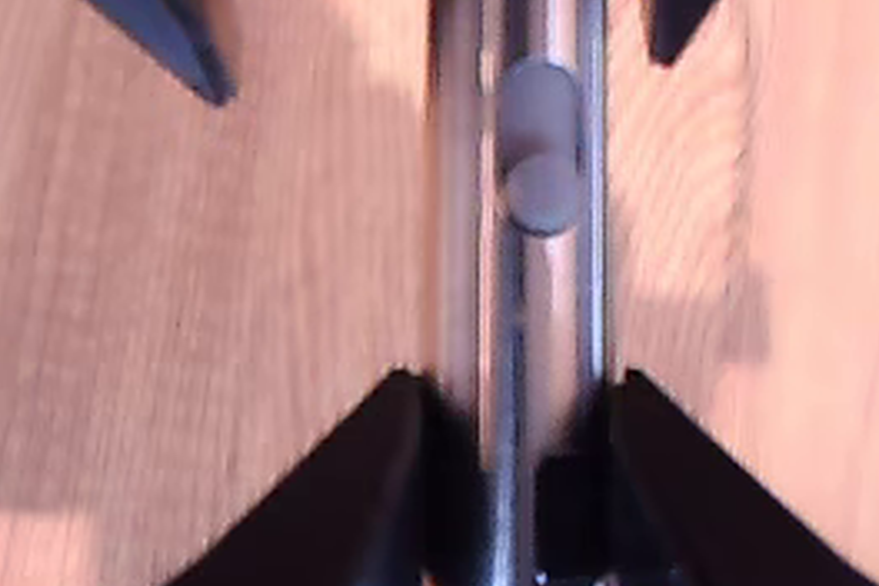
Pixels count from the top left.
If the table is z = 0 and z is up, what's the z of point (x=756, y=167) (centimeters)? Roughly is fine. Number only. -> 0
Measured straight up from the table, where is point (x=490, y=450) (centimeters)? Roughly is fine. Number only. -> 18
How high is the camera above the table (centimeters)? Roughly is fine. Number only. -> 30
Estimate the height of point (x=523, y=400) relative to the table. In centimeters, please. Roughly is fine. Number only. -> 18
